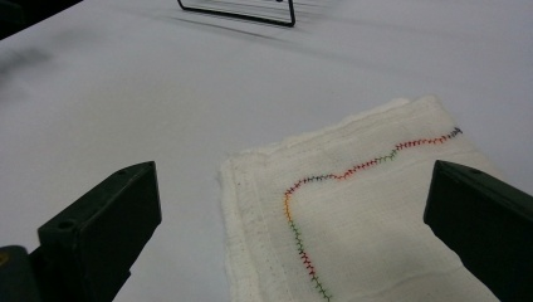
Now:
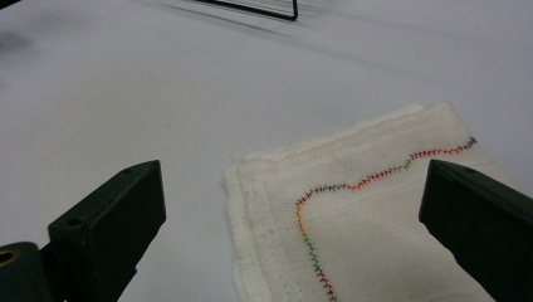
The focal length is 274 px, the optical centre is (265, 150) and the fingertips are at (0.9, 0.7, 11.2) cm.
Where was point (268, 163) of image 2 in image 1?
[259, 156]
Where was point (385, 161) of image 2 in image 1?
[371, 152]
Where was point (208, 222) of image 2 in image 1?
[202, 212]
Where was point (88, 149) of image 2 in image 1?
[97, 150]
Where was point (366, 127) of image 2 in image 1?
[354, 121]
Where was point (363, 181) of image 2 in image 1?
[350, 171]
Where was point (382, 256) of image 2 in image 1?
[364, 239]
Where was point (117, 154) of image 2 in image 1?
[123, 154]
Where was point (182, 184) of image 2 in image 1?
[181, 179]
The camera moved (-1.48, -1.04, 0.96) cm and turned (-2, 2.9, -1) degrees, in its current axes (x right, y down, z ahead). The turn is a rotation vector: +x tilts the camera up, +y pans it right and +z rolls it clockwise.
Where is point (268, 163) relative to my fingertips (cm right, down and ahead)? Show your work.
In image 1: (259, 156)
Lens distortion: small
With the camera's turn undone = (259, 156) rotated by (2, -2.9, 1) degrees = (245, 146)
Shift in x = 245 − 268 = -23 px
Pixels from centre = 245 − 265 = -20 px
Depth = (focal length × move right − pixels from centre × move ahead) / shift = (274 × (-1.48) − (-20) × 0.96) / (-23) = (-405.52 − (-19.2)) / (-23) = -386.32 / (-23) = 16.8 cm
Right of the camera = (x − centre x) × depth / focal length = (268 − 265) × 16.8 / 274 = 0.2 cm
Down from the camera = (y − centre y) × depth / focal length = (163 − 150) × 16.8 / 274 = 0.8 cm
From the fingertips = (right, down, depth) − fingertips = (0.2, 0.8, 16.8) − (0.9, 0.7, 11.2) = (-0.7, 0.1, 5.6) cm
Between the fingers? no
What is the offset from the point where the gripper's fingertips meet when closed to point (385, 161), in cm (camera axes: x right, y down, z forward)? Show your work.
In image 1: (371, 152)
Lens distortion: small
With the camera's turn undone = (371, 152) rotated by (2, -2.9, 1) degrees = (355, 144)
Shift in x = 355 − 385 = -30 px
Pixels from centre = 355 − 265 = 90 px
Depth = (focal length × move right − pixels from centre × move ahead) / shift = (274 × (-1.48) − 90 × 0.96) / (-30) = (-405.52 − 86.4) / (-30) = -491.92 / (-30) = 16.4 cm
Right of the camera = (x − centre x) × depth / focal length = (385 − 265) × 16.4 / 274 = 7.2 cm
Down from the camera = (y − centre y) × depth / focal length = (161 − 150) × 16.4 / 274 = 0.7 cm
From the fingertips = (right, down, depth) − fingertips = (7.2, 0.7, 16.4) − (0.9, 0.7, 11.2) = (6.3, 0.0, 5.2) cm
Between the fingers? no
